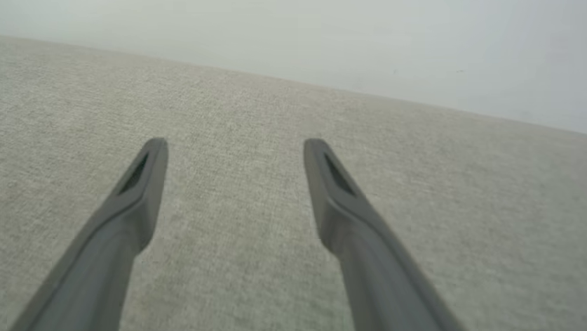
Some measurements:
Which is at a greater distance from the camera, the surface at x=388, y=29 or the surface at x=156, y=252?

the surface at x=388, y=29

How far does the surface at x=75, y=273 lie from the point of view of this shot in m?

0.063 meters

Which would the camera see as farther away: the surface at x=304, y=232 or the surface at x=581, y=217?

the surface at x=581, y=217

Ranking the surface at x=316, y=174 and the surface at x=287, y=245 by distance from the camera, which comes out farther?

the surface at x=287, y=245

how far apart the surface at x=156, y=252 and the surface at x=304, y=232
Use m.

0.062 meters

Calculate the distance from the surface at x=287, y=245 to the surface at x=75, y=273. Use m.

0.092 meters

